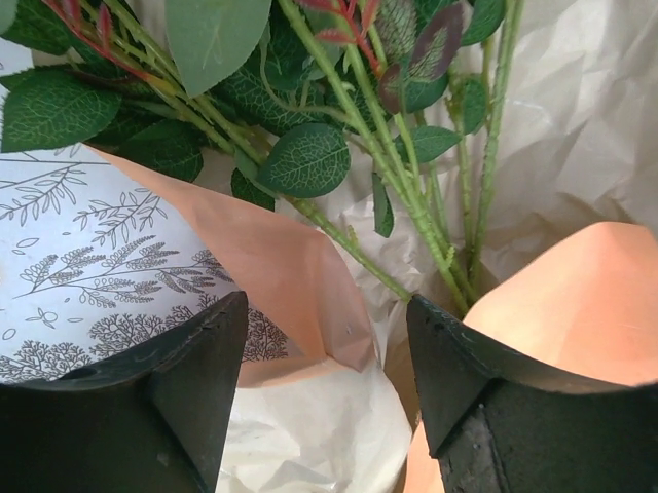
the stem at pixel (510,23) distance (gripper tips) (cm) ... 15.0
